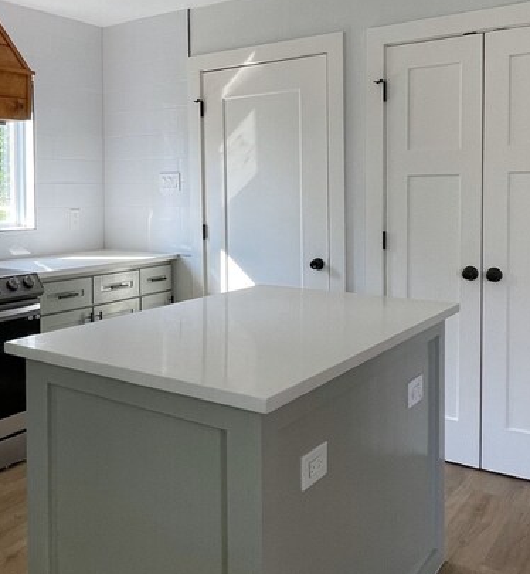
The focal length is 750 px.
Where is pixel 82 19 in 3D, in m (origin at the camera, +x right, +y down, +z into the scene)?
(-1.11, -1.62, 4.58)

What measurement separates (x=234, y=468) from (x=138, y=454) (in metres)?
0.28

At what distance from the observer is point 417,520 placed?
8.00 ft

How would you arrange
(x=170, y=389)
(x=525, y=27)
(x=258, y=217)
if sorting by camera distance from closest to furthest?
(x=170, y=389) < (x=525, y=27) < (x=258, y=217)

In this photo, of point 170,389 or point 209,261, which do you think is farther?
point 209,261

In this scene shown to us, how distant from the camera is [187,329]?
2.08 m

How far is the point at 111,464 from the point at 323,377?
553 mm

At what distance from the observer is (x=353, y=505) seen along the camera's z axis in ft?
6.43

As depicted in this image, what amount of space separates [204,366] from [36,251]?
3063mm

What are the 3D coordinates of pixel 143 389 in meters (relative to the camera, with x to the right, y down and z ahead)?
(-0.27, 0.23, 1.66)

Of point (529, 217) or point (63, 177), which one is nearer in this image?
point (529, 217)

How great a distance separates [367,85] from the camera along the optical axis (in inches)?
150

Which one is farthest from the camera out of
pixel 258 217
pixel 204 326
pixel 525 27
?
pixel 258 217

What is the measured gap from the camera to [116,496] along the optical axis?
5.70 feet

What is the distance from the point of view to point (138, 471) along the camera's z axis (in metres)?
1.69

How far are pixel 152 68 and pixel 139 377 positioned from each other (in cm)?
340

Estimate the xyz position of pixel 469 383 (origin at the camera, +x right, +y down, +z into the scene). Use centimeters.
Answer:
(97, 46, 365)

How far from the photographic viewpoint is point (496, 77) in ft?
11.4

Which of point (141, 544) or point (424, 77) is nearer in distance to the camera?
point (141, 544)

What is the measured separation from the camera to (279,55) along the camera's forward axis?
407 cm

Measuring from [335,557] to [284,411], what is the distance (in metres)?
0.52

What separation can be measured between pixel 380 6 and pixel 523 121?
35.8 inches

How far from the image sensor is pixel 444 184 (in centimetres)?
364
